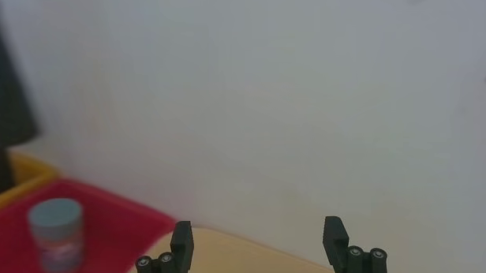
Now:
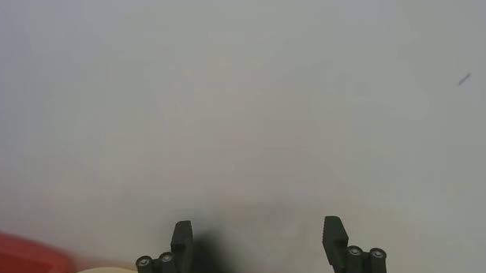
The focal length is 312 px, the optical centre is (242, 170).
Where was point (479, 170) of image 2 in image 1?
[478, 170]
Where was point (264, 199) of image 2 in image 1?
[334, 183]
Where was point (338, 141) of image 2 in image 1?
[388, 145]
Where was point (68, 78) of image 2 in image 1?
[227, 95]
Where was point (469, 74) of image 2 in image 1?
[467, 109]
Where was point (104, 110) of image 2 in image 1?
[243, 115]
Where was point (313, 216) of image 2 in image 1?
[366, 199]
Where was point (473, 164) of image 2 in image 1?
[474, 165]
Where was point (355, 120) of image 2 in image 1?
[399, 132]
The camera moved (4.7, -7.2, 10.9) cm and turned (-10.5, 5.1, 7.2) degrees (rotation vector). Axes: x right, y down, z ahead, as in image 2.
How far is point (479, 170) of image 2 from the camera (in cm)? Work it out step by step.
Same point in image 1: (478, 170)
Lens distortion: small
With the camera's turn undone = (478, 170) rotated by (10.5, -5.1, -7.2) degrees = (437, 87)
Shift in y = 87 - 170 = -83 px
Pixels from centre = 87 - 170 = -83 px
Depth = (focal length * move down - pixels from centre * move ahead) / shift = (312 * (-7.2) - (-83) * 10.9) / (-83) = (-2246.4 - (-904.7)) / (-83) = -1341.7 / (-83) = 16.2 cm
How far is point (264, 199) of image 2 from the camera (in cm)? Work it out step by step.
Same point in image 1: (334, 183)
Lens distortion: small
With the camera's turn undone = (334, 183) rotated by (10.5, -5.1, -7.2) degrees = (303, 116)
Shift in y = 116 - 199 = -83 px
Pixels from centre = 116 - 170 = -54 px
Depth = (focal length * move down - pixels from centre * move ahead) / shift = (312 * (-7.2) - (-54) * 10.9) / (-83) = (-2246.4 - (-588.6)) / (-83) = -1657.8 / (-83) = 20.0 cm
